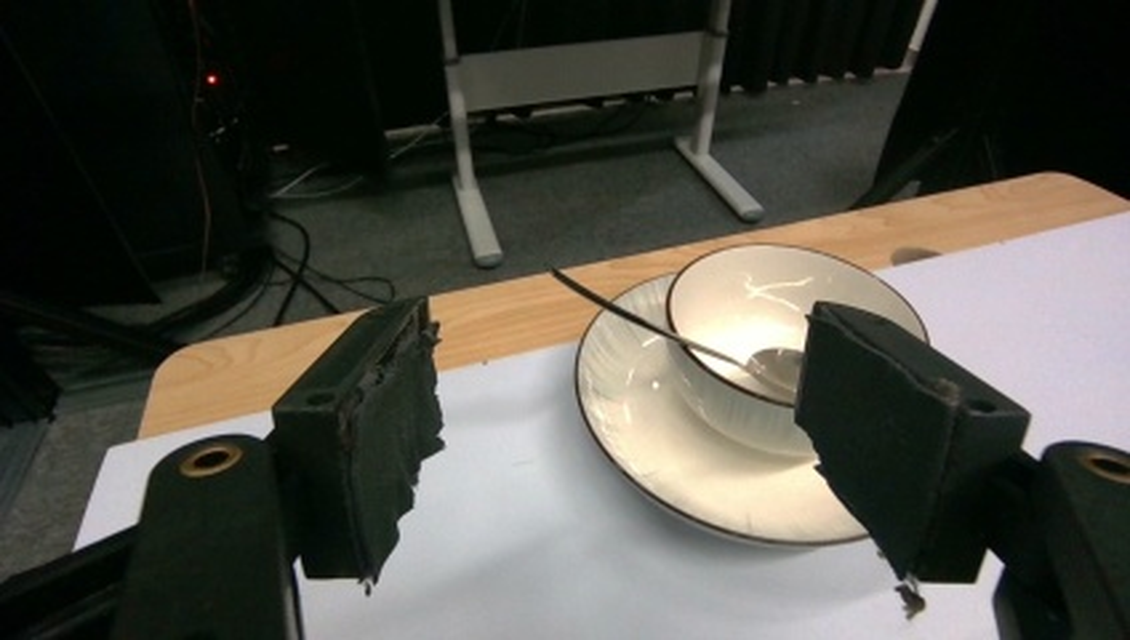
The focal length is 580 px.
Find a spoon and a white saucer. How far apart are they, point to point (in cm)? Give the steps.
Spoon: pixel (771, 366), depth: about 29.3 cm
White saucer: pixel (755, 494), depth: about 26.8 cm
Difference in the image plane: about 6.0 cm
Depth difference = 29.3 - 26.8 = 2.5 cm
Distance = sqrt(difference in the image plane^2 + depth difference^2) = sqrt(6.0^2 + 2.5^2) = 6.5 cm
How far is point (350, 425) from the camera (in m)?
0.070
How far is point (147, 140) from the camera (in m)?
1.153
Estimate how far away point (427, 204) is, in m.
1.691
